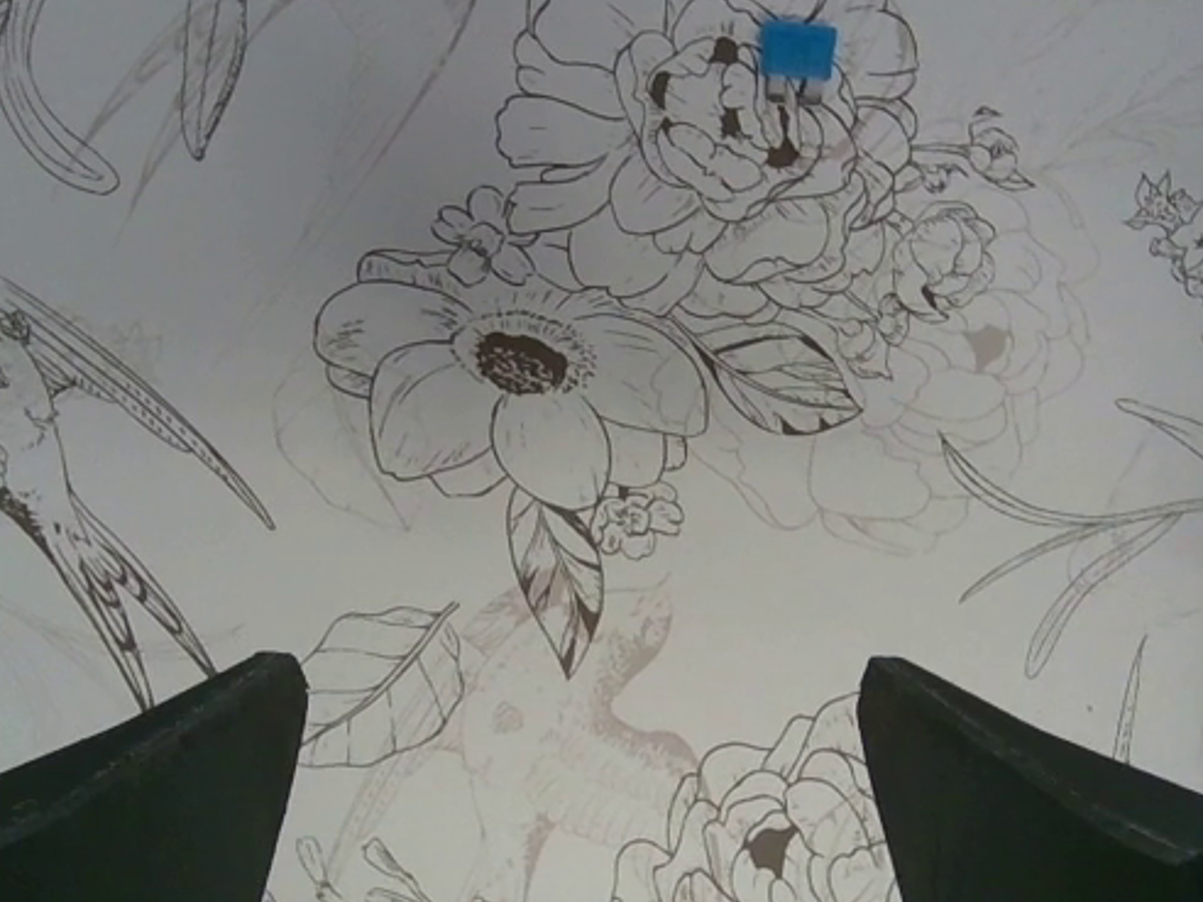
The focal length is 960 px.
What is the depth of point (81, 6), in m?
0.211
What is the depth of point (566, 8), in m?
0.230
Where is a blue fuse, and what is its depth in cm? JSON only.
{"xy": [798, 47], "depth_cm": 23.9}
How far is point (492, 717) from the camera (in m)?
0.255
